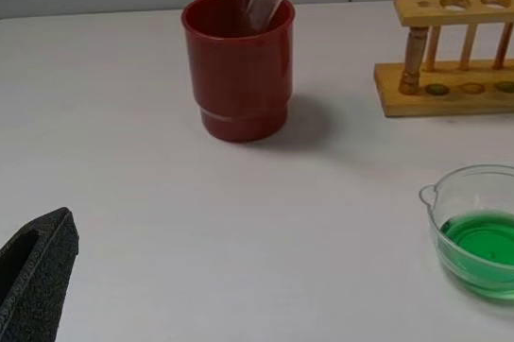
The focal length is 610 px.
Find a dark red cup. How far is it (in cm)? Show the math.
Pixel: (237, 60)
Edges: (190, 66), (291, 66)
Span in the image = 291 - 190 = 101 px
Physical span ≈ 7.3 cm
Distance from the camera = focal length * physical span / span in the image = 610 * 7.3 / 101 = 44.1 cm
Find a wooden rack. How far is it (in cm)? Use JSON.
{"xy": [498, 84], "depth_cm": 50.3}
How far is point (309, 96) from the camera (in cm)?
51.4
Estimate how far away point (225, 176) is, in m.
0.45
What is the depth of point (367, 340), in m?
0.34
